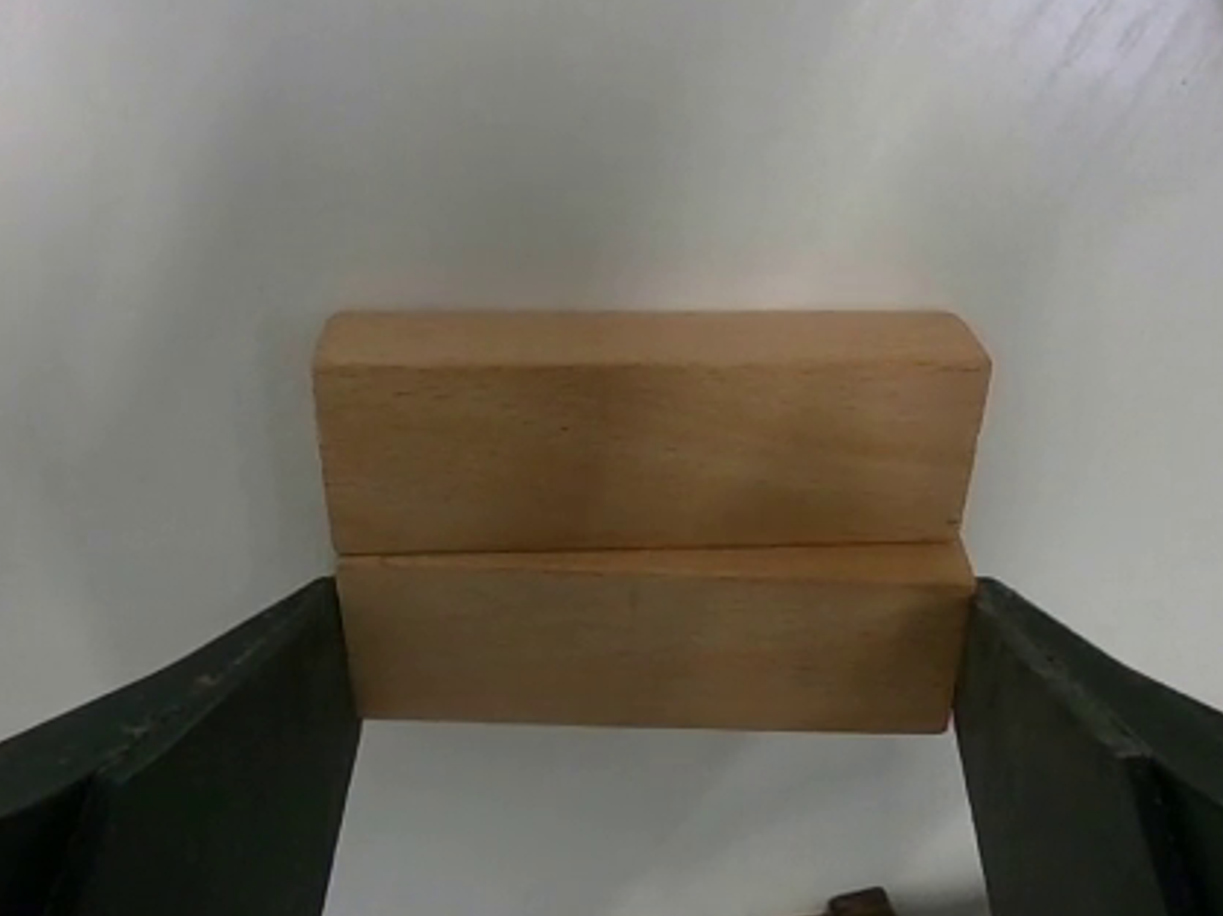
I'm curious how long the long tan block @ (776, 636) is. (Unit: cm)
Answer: 7.3
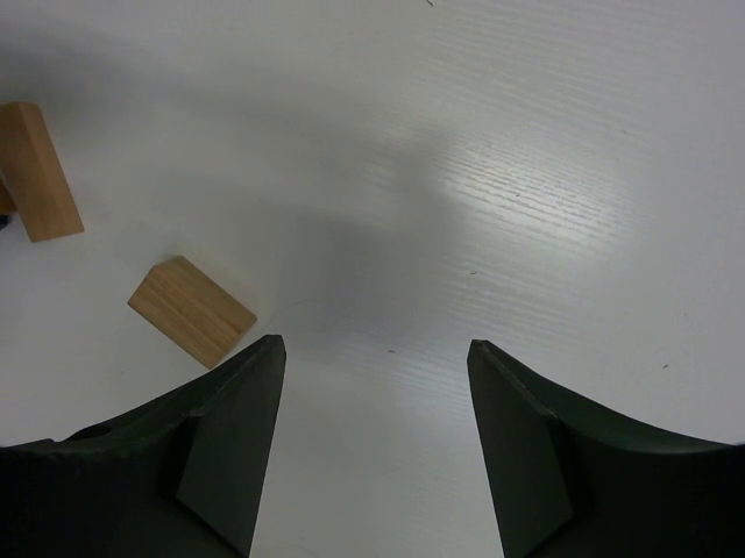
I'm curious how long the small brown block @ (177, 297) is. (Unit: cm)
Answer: 5.9
